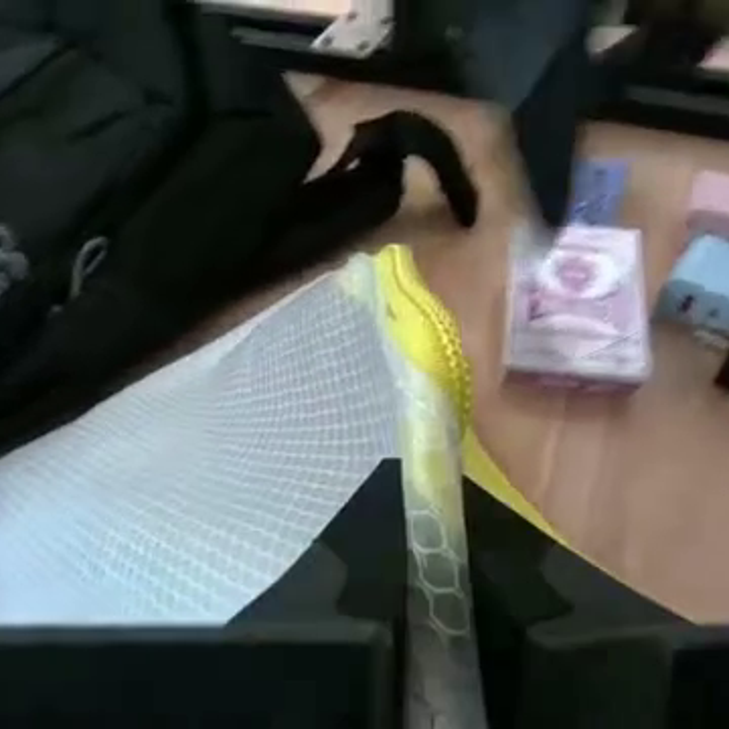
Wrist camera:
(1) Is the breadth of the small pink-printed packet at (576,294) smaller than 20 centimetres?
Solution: yep
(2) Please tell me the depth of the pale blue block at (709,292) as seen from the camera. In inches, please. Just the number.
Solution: 12.8
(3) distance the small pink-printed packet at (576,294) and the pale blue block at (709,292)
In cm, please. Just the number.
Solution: 6.5
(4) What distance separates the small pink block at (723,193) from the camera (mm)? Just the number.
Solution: 378
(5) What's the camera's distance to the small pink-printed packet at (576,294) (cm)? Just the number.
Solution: 33.2
